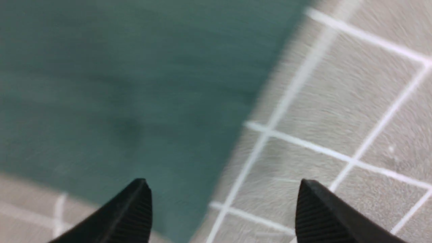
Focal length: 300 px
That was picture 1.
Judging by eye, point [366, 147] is 5 inches from the camera.
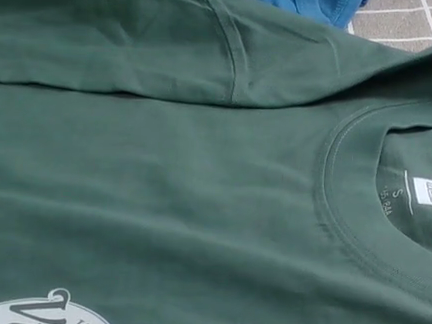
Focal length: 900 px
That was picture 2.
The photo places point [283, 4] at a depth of 21 inches.
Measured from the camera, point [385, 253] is 14 inches away.
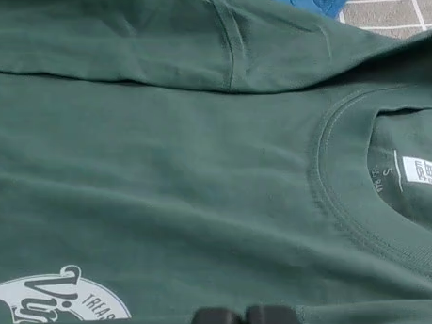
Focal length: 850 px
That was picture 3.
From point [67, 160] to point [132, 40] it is 4 inches.
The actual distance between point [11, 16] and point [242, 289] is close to 10 inches.
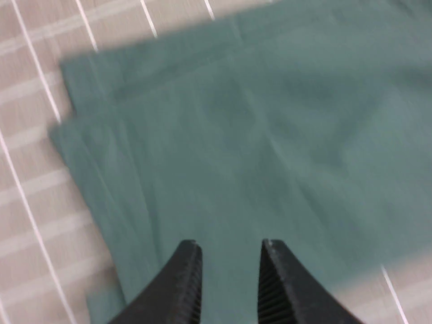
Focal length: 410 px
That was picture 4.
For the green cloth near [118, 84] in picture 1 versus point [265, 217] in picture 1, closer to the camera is the green cloth near [118, 84] in picture 1.
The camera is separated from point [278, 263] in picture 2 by 14 inches.
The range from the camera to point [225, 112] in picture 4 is 12 inches.
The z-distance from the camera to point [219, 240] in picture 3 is 14 inches.
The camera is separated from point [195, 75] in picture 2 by 19 inches.
